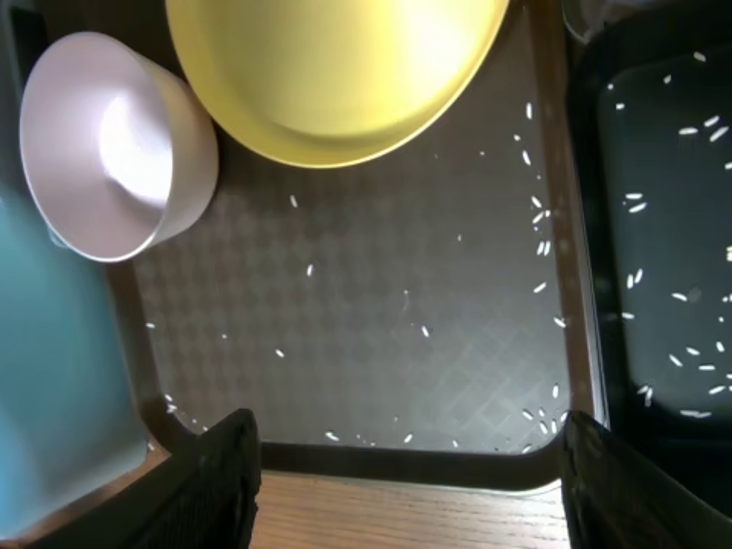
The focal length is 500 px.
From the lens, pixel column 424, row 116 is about 228 mm away.
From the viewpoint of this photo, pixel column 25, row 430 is 307 mm away.
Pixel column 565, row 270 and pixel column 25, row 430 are 319 mm apart.
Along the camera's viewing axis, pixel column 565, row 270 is 219 mm out.
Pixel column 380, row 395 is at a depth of 276 mm.
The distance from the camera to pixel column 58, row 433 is 322 mm.
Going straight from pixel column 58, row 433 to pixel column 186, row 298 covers 114 mm.
